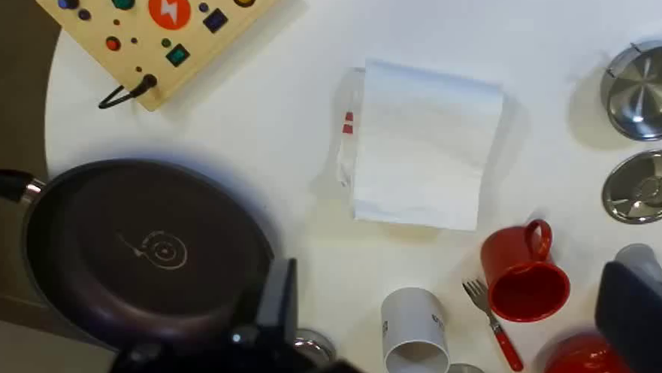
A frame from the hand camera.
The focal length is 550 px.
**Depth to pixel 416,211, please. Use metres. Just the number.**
0.621

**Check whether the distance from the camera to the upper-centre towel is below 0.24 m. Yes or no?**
no

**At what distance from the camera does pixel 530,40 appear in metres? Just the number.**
0.562

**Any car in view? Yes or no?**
no

